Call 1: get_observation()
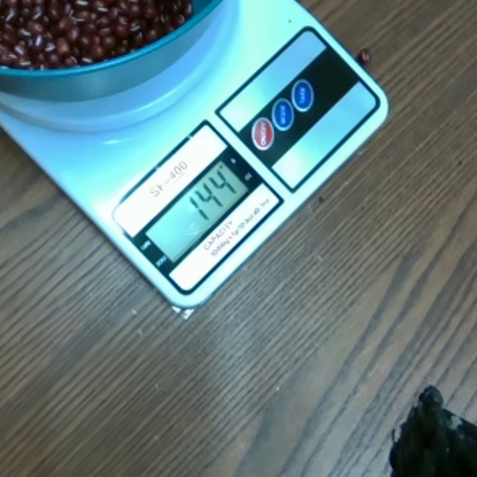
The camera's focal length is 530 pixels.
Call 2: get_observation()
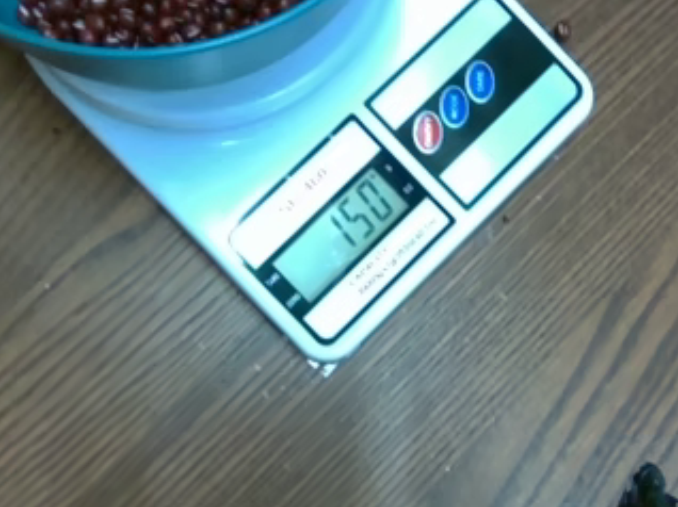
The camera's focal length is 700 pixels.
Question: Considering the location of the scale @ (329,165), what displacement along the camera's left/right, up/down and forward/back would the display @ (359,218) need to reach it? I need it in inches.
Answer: left: 0.4 in, up: 0.8 in, forward: 0.0 in

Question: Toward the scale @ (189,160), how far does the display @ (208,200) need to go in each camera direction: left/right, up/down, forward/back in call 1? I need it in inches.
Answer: left: 0.4 in, up: 0.8 in, forward: 0.0 in

